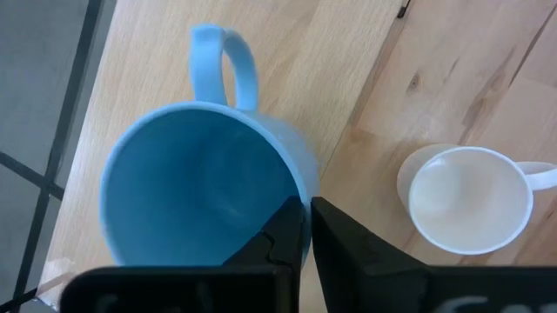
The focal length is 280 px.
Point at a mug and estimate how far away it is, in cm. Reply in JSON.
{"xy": [465, 189], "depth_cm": 29.7}
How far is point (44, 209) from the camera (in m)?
1.577
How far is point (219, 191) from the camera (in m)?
0.170
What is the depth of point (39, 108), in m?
1.508
